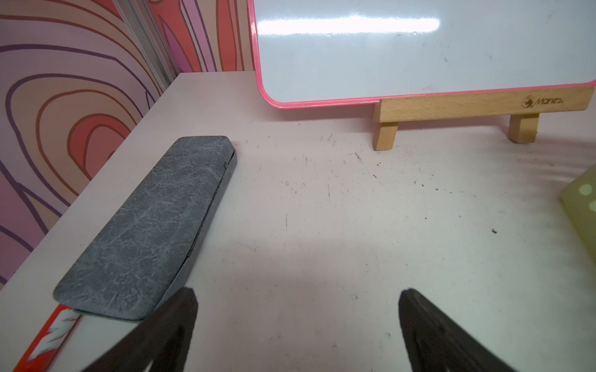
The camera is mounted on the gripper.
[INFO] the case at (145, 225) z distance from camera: 16.2 centimetres.
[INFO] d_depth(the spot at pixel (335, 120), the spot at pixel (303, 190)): 6.6 centimetres.
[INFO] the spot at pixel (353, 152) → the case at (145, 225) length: 21.1 centimetres.
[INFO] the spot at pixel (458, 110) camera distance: 19.4 centimetres.
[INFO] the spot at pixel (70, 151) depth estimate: 26.4 centimetres.
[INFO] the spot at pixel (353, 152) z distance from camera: 24.2 centimetres.
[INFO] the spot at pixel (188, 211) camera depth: 16.8 centimetres.
